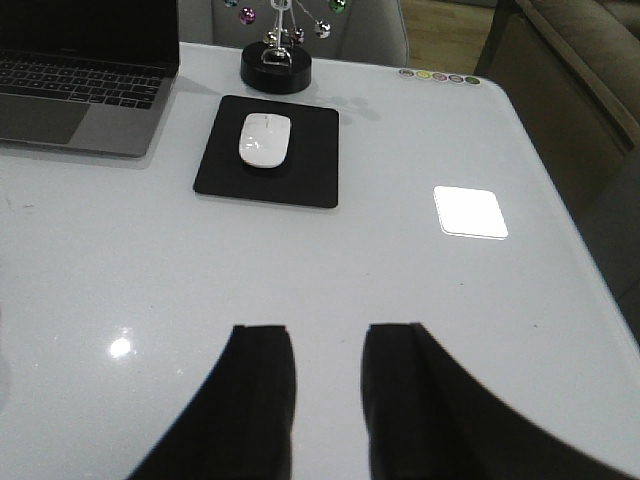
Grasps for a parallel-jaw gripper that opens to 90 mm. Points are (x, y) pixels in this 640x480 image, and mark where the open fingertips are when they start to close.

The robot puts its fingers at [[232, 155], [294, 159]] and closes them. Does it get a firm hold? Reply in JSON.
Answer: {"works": true}

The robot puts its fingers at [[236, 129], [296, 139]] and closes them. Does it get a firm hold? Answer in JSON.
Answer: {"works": true}

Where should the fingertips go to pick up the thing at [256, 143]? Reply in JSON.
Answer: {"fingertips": [[233, 142], [296, 150]]}

